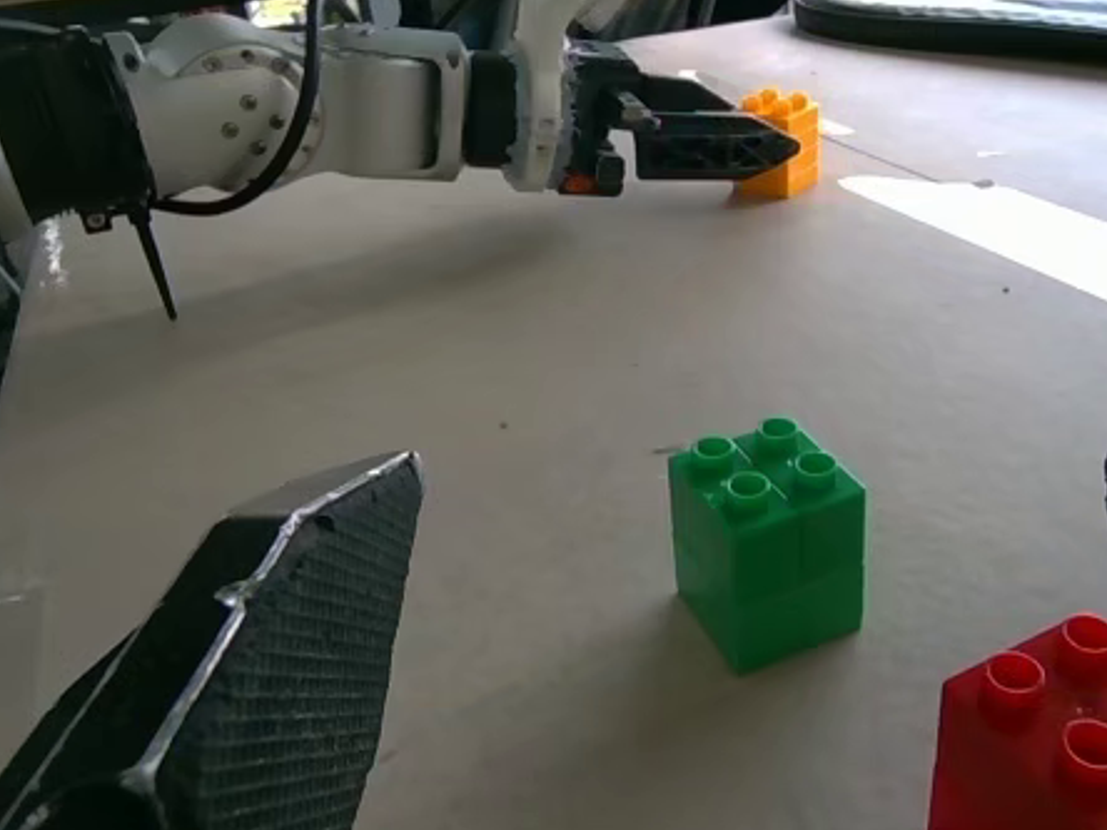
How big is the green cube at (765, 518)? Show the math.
Actual span ≈ 4.7 cm
Edges: (740, 434), (804, 649)
Span in the image = √((804 − 740)² + (649 − 434)²) = 224 px
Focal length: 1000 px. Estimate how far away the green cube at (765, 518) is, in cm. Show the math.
Depth = focal length × actual span / span in the image = 1000 × 4.7 / 224 = 21.0 cm
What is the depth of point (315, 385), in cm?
32.4
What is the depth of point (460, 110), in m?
0.39
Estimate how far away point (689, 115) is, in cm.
42.4
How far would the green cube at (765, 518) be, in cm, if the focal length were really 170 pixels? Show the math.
Depth = focal length × actual span / span in the image = 170 × 4.7 / 224 = 3.6 cm
